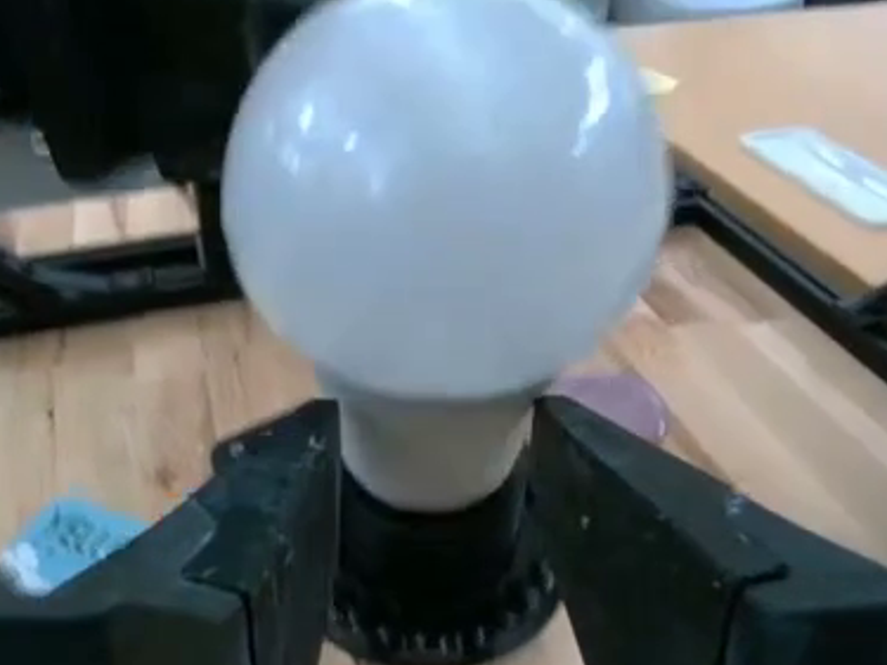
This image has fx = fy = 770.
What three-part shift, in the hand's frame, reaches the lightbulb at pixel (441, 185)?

0.003 meters left, 0.040 meters up and 0.020 meters back

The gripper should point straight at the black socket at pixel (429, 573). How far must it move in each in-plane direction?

0.002 meters left and 0.021 meters down

